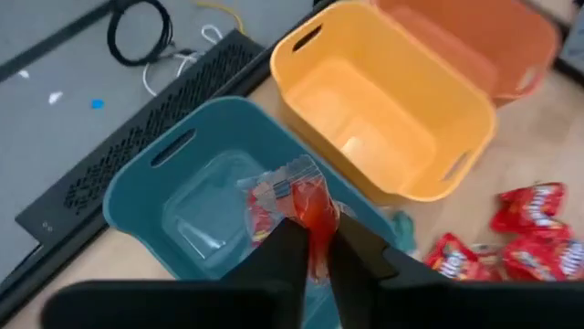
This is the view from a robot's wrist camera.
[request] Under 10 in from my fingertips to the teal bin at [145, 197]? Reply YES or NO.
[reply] YES
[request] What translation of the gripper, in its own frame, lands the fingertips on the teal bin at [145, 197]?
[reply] left: 5.4 in, down: 2.1 in, forward: 5.0 in
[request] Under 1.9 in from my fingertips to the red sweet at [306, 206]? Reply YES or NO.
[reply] YES
